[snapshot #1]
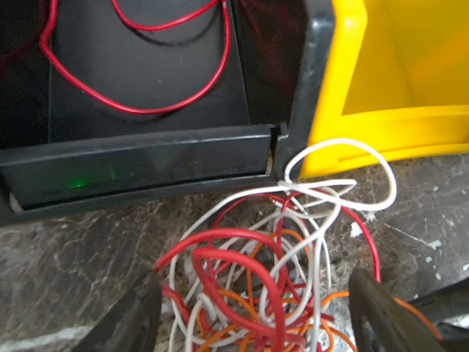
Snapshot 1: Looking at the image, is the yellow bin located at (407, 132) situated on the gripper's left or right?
Right
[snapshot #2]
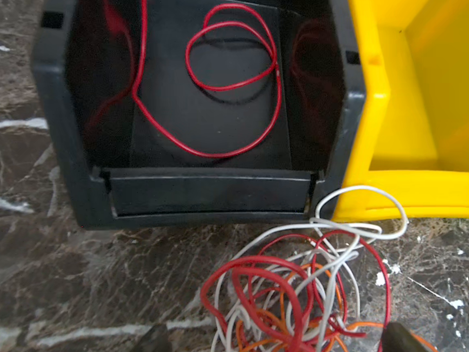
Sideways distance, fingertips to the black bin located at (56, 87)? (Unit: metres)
0.072 metres to the left
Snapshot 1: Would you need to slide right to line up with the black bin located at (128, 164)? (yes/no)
No
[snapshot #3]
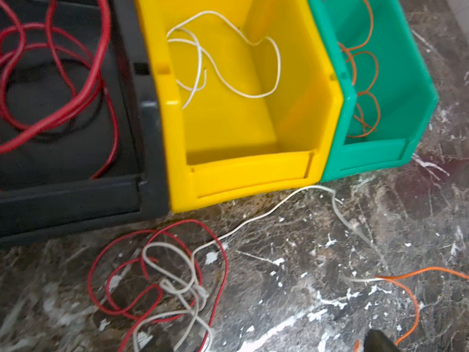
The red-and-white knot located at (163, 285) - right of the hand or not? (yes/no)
No
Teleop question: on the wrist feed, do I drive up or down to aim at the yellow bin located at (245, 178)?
Up
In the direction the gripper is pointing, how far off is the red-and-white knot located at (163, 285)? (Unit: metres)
0.068 metres
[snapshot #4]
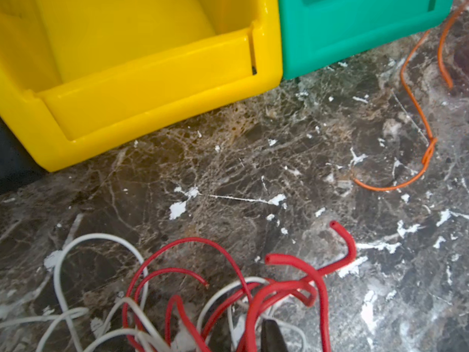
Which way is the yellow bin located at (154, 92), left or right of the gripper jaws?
Left
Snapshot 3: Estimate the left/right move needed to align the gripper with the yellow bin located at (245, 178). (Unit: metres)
0.015 metres to the left
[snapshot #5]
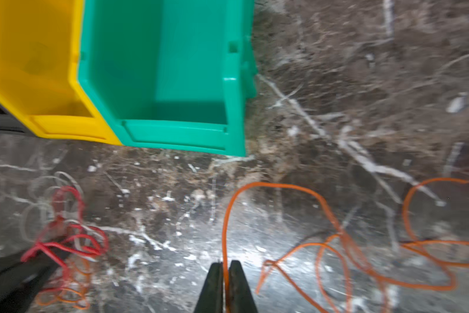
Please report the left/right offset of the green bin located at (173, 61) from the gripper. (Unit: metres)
0.057 metres to the left
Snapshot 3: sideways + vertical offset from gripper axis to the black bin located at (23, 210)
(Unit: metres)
0.115 metres to the left, 0.030 metres up
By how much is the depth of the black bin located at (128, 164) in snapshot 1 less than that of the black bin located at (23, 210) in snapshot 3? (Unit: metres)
0.029 metres
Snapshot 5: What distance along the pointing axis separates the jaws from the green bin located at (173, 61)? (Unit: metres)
0.165 metres
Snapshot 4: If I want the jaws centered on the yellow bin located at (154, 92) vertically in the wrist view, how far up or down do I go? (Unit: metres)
0.073 metres up
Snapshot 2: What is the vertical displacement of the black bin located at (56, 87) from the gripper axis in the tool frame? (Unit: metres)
0.074 metres up
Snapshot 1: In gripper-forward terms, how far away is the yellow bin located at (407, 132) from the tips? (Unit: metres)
0.052 metres
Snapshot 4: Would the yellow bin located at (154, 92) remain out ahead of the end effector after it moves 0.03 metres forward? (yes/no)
Yes
